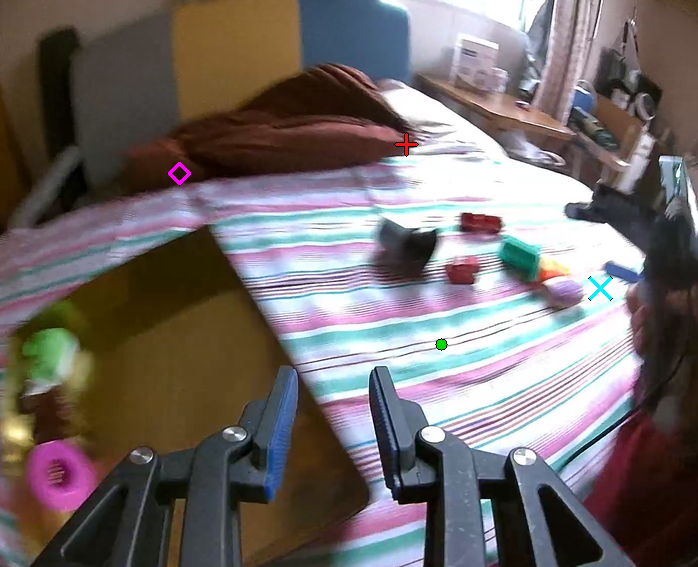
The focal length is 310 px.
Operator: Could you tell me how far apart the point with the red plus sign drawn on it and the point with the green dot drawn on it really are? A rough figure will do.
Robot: I get 33 centimeters.
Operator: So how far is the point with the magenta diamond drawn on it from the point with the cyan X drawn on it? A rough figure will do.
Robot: Approximately 67 centimeters.
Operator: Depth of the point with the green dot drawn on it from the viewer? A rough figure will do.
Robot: Roughly 28 centimeters from the viewpoint.
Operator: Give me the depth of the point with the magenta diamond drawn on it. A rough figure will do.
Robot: Close to 41 centimeters.
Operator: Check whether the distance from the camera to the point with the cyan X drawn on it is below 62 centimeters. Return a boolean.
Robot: true
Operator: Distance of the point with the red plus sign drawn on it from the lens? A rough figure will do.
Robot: Estimated at 46 centimeters.
